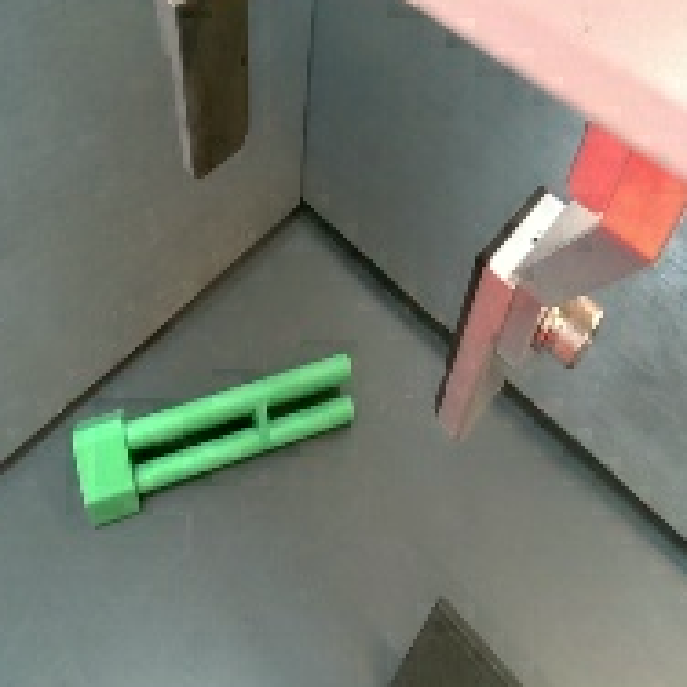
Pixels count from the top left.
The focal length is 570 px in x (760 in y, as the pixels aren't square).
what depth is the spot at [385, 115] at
Approximately 38.3cm
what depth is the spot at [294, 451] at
Approximately 32.3cm
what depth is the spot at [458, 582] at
Approximately 29.5cm
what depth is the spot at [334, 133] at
Approximately 40.0cm
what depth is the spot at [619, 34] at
Approximately 6.7cm
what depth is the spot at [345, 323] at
Approximately 37.1cm
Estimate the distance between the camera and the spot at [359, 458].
Approximately 32.4cm
